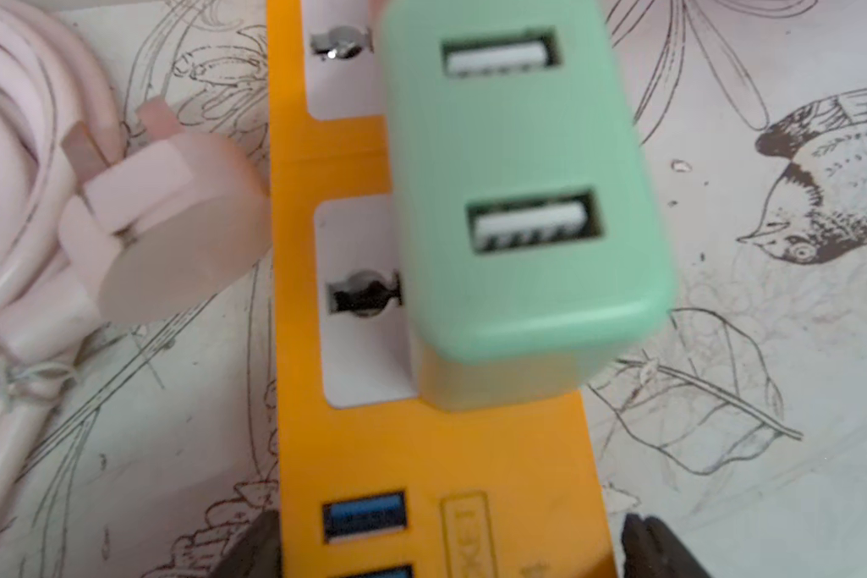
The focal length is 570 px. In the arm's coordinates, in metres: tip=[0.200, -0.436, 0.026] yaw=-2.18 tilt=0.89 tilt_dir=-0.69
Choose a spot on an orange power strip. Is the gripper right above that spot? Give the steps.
Orange power strip: pixel (521, 456)
Where the gripper would land: (464, 545)
Offset right in the picture ≈ 0.006 m
Offset up in the picture ≈ 0.012 m
Picture right, in the arm's axes = (cos(yaw), sin(yaw)) = (cos(-2.18), sin(-2.18)) = (-0.572, -0.820)
Picture up, in the arm's axes = (-sin(yaw), cos(yaw)) = (0.820, -0.572)
Move = offset right * picture right + offset up * picture up = 0.006 * (-0.572, -0.820) + 0.012 * (0.820, -0.572) = (0.006, -0.012) m
Goal = tip + move = (0.200, -0.436) + (0.006, -0.012) = (0.206, -0.448) m
Distance to move = sqrt(0.006^2 + (-0.012)^2) = 0.013 m
Lined up (within 0.02 m)? 0.013 < 0.02, so yes
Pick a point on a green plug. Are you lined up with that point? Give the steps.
Green plug: pixel (521, 168)
Where the gripper would land: (464, 545)
Offset right in the picture ≈ 0.000 m
Offset up in the picture ≈ 0.034 m
Picture right, in the arm's axes = (cos(yaw), sin(yaw)) = (cos(-2.18), sin(-2.18)) = (-0.572, -0.820)
Picture up, in the arm's axes = (-sin(yaw), cos(yaw)) = (0.820, -0.572)
Move = offset right * picture right + offset up * picture up = 0.000 * (-0.572, -0.820) + 0.034 * (0.820, -0.572) = (0.028, -0.019) m
Goal = tip + move = (0.200, -0.436) + (0.028, -0.019) = (0.228, -0.455) m
Distance to move = sqrt(0.028^2 + (-0.019)^2) = 0.034 m
Lined up (within 0.02 m)? 0.034 >= 0.02, so no
